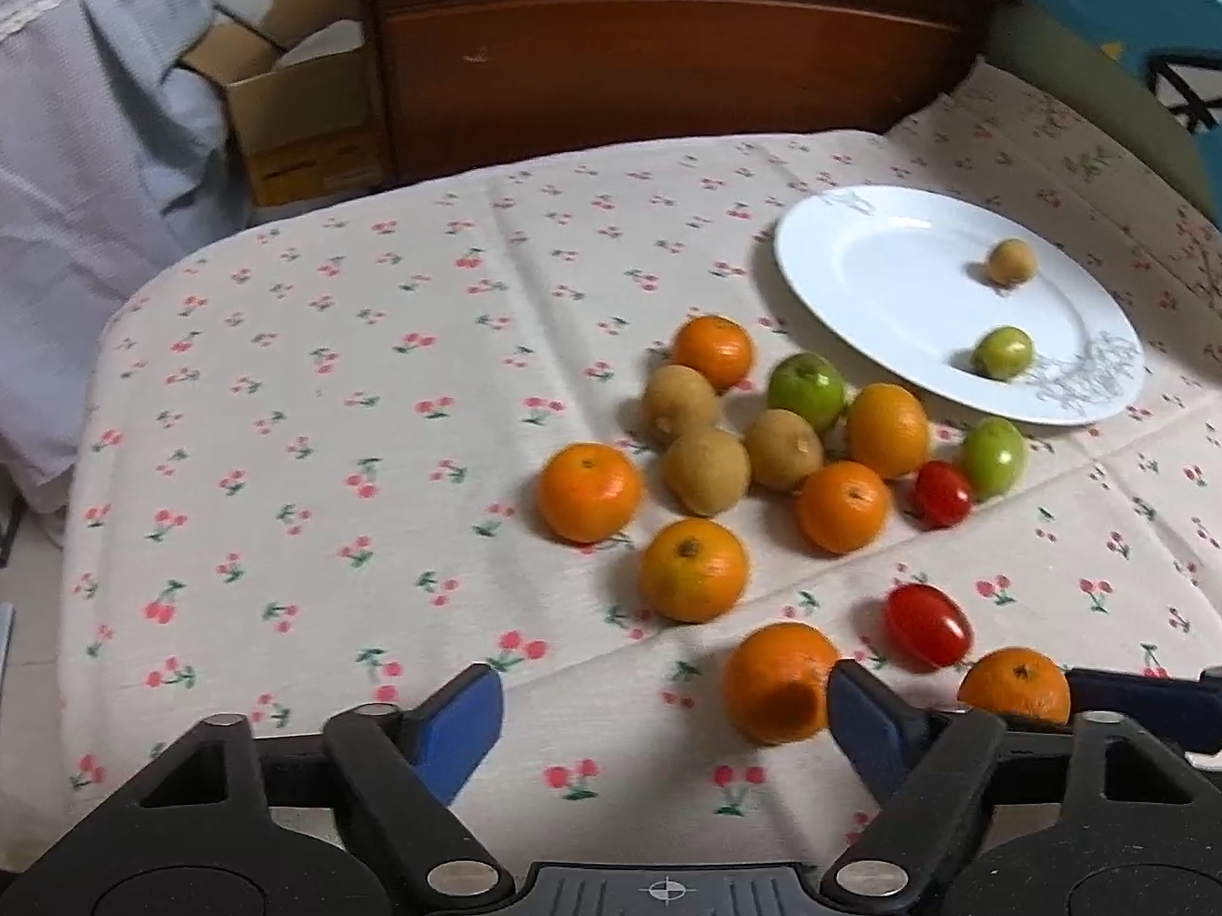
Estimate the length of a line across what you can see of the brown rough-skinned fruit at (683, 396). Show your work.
Real size ≈ 2.7 cm
Endpoints: (641, 415), (711, 385)
Size in the image = sqrt((711 - 641)^2 + (415 - 385)^2) = 76 px
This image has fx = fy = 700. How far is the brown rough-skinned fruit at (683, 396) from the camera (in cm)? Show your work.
Distance from the camera = focal length * real size / size in the image = 700 * 2.7 / 76 = 24.9 cm
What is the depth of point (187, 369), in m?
0.266
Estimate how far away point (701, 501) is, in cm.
22.7
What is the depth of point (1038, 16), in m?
0.372
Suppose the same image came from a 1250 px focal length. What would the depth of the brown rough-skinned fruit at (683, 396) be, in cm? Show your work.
Distance from the camera = focal length * real size / size in the image = 1250 * 2.7 / 76 = 44.4 cm
